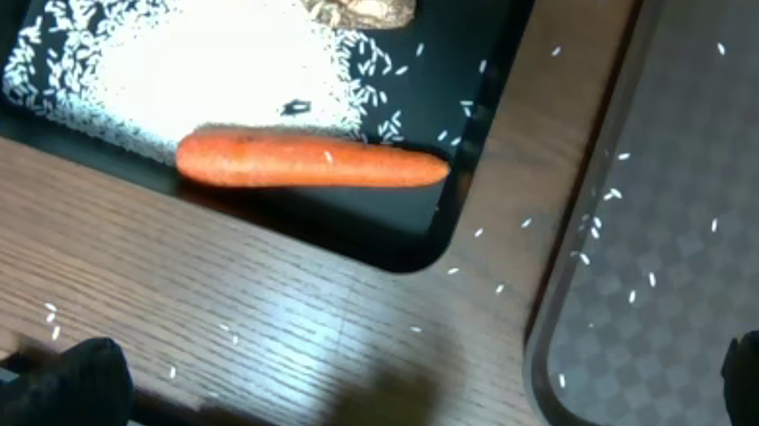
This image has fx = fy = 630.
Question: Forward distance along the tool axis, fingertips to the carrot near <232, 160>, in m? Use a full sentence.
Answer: Depth-wise, along the approach, the carrot near <232, 160> lies in front of the fingers by 0.212 meters.

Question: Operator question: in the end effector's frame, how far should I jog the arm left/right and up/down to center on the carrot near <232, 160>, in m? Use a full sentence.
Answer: The alignment correction needed for the carrot near <232, 160> in the gripper's frame is 0.099 meters left and 0.075 meters down.

